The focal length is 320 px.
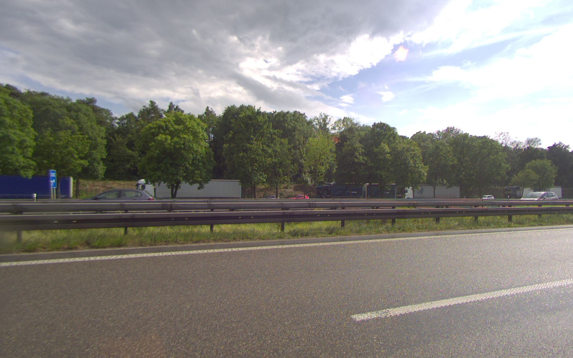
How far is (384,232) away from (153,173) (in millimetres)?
28712

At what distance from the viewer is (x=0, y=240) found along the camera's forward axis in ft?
21.8

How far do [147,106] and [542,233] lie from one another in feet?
277

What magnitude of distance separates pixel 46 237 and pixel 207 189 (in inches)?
1849

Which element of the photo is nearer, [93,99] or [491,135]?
[491,135]

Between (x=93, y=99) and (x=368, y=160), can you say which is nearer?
(x=368, y=160)

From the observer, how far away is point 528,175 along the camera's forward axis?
54.2 metres

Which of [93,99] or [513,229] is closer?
[513,229]

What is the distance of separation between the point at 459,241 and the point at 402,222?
2.42 m

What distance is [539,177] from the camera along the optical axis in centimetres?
6231

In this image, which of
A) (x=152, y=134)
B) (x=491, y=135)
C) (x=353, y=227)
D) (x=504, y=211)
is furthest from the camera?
(x=491, y=135)

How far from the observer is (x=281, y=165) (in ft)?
160

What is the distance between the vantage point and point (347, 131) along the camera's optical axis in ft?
248

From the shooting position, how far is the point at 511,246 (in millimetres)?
7378

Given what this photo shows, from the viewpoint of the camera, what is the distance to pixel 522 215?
41.1 ft

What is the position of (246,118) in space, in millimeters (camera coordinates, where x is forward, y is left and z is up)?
(38867, 4863, 7049)

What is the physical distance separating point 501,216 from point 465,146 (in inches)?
1917

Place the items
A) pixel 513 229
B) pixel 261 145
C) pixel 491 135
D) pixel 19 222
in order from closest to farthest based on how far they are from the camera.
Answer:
pixel 19 222 < pixel 513 229 < pixel 261 145 < pixel 491 135

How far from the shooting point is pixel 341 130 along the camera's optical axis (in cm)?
7841

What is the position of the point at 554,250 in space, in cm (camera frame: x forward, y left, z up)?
(691, -604, -154)

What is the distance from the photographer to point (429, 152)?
54.9 metres

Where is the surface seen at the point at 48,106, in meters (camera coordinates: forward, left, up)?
(51.50, 37.59, 10.95)

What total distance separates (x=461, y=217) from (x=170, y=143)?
2787cm
